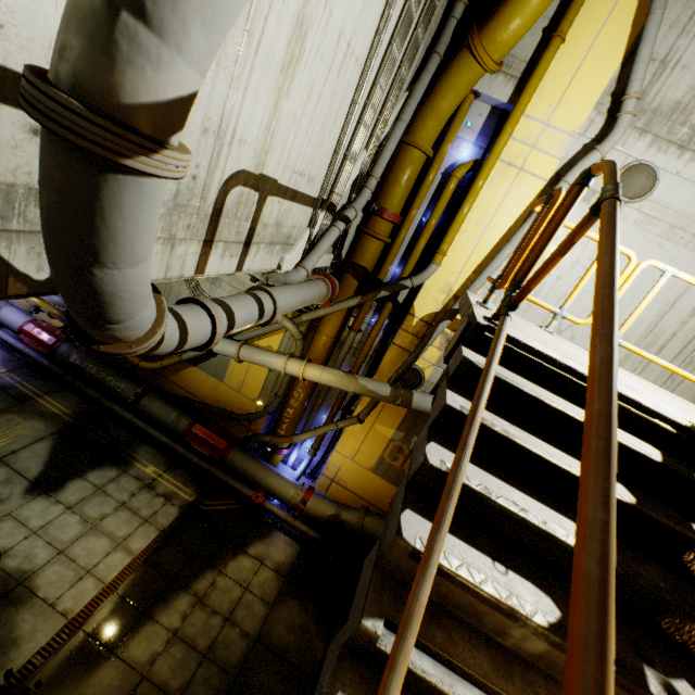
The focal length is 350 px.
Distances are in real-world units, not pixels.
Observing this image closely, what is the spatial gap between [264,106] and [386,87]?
3.42 m

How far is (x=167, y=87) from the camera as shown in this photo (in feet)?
4.73

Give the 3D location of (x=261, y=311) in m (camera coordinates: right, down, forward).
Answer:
(-1.24, -0.52, 5.00)

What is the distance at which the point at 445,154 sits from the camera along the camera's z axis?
8227mm

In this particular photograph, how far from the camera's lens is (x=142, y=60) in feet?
4.42

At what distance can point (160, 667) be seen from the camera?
6.52m

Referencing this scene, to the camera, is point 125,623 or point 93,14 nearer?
point 93,14

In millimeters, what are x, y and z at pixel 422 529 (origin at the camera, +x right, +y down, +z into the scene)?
(414, 998, 1906)

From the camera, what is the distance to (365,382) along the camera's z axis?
8922mm

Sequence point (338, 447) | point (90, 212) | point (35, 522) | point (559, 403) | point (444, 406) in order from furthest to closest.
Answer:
point (338, 447), point (35, 522), point (559, 403), point (444, 406), point (90, 212)

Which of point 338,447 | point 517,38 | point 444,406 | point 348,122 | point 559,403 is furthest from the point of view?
point 338,447

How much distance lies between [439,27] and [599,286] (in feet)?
29.6

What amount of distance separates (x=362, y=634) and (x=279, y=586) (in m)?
8.68

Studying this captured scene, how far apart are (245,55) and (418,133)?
5783 mm

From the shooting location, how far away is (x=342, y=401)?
1063 centimetres

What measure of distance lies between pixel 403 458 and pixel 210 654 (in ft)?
20.7

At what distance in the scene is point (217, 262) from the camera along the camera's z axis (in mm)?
4453

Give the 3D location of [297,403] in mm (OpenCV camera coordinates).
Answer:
(-1558, 1725, 10719)

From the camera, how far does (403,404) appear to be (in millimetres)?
8727

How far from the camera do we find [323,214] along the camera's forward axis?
6551mm

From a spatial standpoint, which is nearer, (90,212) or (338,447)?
(90,212)

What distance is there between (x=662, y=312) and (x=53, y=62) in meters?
10.4
